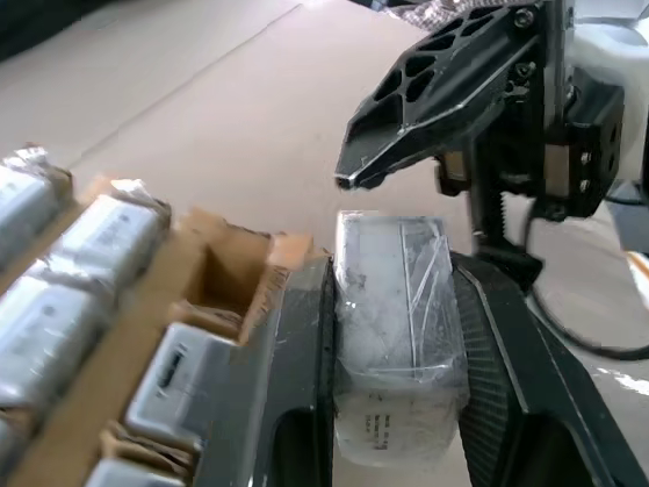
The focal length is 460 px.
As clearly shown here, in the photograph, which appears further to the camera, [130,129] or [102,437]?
[130,129]

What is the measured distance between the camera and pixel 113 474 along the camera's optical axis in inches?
4.94

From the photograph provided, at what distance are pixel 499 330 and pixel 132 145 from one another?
0.275 m

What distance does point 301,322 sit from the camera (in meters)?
0.072

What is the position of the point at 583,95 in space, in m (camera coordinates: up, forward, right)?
(0.044, 0.131, 0.077)

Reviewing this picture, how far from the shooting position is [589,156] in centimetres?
13.0

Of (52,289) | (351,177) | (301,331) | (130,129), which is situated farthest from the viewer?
(130,129)

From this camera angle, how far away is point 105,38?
37.8 cm

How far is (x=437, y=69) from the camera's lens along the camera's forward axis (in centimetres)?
10.3

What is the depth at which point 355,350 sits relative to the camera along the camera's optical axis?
74 mm

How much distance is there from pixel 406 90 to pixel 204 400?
112 mm

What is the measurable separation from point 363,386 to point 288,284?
2.4 centimetres

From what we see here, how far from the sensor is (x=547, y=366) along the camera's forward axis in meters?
0.061

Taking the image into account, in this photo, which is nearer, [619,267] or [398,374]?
[398,374]

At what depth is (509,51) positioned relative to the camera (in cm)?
11.4

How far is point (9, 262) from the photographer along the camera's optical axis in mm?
170

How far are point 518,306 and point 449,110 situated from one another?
0.048 meters

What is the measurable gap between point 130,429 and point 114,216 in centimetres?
8.5

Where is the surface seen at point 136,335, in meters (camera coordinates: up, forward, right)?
(-0.032, 0.161, -0.065)

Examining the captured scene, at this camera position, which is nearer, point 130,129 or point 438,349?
point 438,349

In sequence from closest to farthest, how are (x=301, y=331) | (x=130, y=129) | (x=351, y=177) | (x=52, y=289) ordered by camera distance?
(x=301, y=331) < (x=351, y=177) < (x=52, y=289) < (x=130, y=129)

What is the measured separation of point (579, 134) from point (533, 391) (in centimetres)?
9.5

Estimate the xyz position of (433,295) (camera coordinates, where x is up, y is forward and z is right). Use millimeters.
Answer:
(-9, 81, 19)
